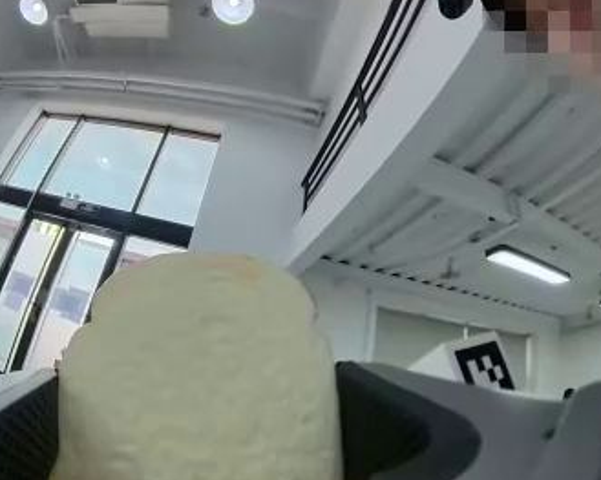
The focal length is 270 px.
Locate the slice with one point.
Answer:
(198, 449)

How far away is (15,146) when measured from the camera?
2754 mm

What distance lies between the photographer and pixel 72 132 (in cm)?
333.1

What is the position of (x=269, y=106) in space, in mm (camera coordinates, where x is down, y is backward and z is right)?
(-1964, -3882, -362)

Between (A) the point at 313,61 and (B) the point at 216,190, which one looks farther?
(A) the point at 313,61

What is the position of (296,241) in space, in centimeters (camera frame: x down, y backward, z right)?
(1.9, -293.3, -3.5)

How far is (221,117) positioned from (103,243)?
8.520ft

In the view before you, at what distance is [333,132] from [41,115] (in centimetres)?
498.1

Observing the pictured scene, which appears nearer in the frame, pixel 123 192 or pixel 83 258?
pixel 83 258

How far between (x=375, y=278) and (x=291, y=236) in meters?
1.208

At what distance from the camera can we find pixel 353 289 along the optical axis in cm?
352.9

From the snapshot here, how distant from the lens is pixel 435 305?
3.875 meters

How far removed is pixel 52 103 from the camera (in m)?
3.095

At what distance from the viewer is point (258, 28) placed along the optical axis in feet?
11.747

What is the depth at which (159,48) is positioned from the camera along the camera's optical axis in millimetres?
3666

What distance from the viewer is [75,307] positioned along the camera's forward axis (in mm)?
2517

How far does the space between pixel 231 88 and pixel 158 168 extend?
1609 millimetres
